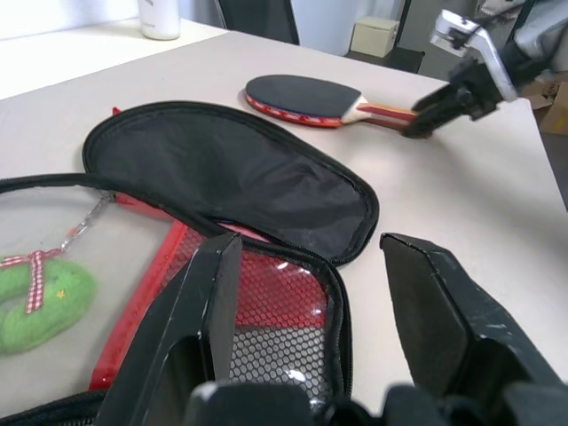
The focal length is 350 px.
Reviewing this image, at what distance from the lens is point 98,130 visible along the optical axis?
322 mm

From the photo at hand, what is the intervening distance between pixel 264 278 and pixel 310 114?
0.254 m

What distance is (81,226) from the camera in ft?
0.787

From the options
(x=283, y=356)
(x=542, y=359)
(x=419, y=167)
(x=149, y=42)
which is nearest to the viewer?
(x=542, y=359)

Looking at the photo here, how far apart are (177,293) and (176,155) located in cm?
26.4

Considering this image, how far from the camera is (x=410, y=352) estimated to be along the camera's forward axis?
8.2 centimetres

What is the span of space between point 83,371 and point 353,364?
0.135m

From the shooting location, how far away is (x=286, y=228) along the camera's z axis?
0.252 m

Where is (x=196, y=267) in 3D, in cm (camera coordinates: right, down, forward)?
(-1.8, 1.1, 7.4)

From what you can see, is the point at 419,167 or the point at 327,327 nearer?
the point at 327,327

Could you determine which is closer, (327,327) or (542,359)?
(542,359)

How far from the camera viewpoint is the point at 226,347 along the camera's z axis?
7.3 cm

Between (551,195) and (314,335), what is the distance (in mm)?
305

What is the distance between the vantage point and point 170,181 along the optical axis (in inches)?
11.05

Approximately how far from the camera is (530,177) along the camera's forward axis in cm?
36.6

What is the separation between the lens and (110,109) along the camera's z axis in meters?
0.379

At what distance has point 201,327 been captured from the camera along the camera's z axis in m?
0.061

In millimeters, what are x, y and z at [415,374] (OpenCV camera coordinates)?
(30, 36, 78)

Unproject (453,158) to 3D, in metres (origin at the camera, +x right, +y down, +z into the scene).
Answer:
(0.187, -0.063, 0.383)

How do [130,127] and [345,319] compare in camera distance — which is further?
[130,127]

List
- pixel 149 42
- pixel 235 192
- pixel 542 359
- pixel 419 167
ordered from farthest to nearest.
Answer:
pixel 149 42 > pixel 419 167 > pixel 235 192 > pixel 542 359

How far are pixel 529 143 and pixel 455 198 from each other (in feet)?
0.658

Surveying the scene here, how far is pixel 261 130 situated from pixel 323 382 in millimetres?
261
